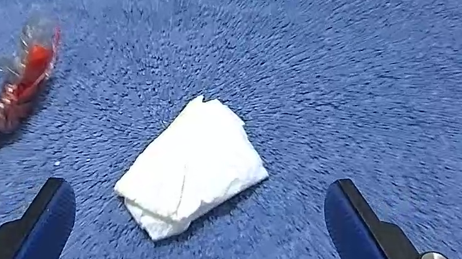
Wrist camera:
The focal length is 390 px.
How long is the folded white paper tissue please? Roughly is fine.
Roughly 7 centimeters
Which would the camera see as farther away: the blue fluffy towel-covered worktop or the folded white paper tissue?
The blue fluffy towel-covered worktop
